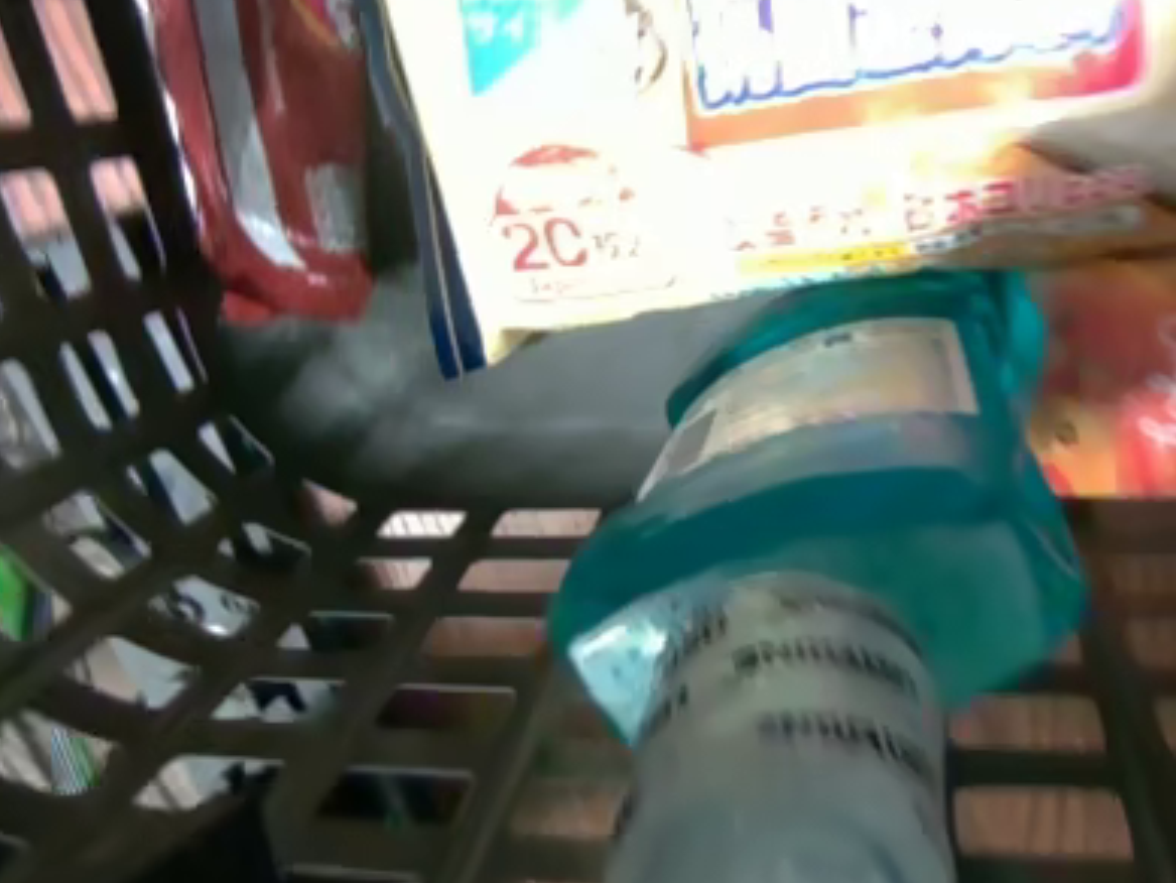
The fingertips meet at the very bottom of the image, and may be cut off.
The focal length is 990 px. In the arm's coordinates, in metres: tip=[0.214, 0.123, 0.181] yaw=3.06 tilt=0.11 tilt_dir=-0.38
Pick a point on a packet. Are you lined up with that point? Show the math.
Packet: at (724, 128)
Going straight down, the gripper lands at: (724, 855)
Gap right in the picture ≈ -0.016 m
Gap up in the picture ≈ 0.059 m
Picture right, in the arm's axes = (cos(yaw), sin(yaw)) = (cos(3.06), sin(3.06)) = (-0.997, 0.082)
Picture up, in the arm's axes = (-sin(yaw), cos(yaw)) = (-0.082, -0.997)
Move = gap right × picture right + gap up × picture up = -0.016 × (-0.997, 0.082) + 0.059 × (-0.082, -0.997) = (0.011, -0.060) m
Target = tip + move = (0.214, 0.123) + (0.011, -0.060) = (0.225, 0.063) m
Length of the move = √(0.011² + (-0.060)²) = 0.061 m
Lined up (within 0.02 m)? 0.061 ≥ 0.02, so no
